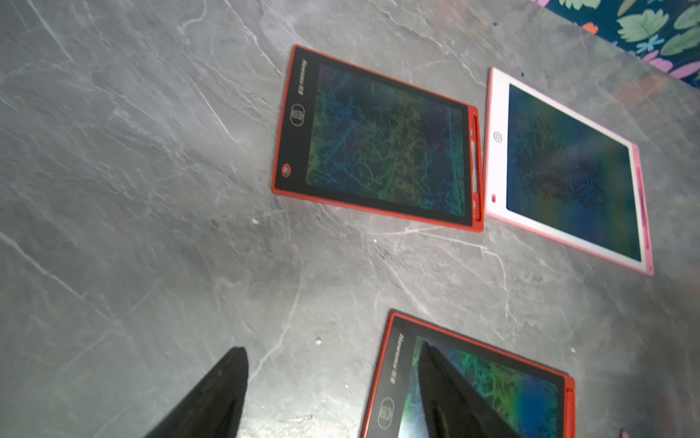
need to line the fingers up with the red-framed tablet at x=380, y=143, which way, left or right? right
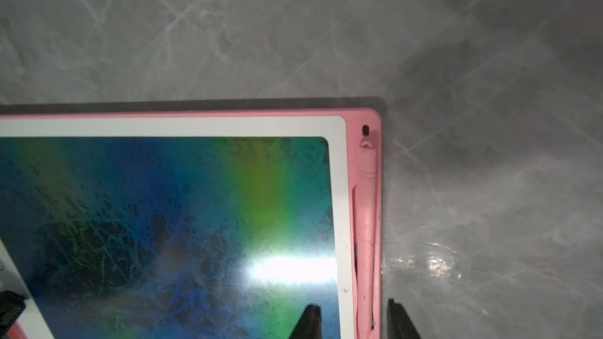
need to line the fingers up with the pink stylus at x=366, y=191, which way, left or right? right
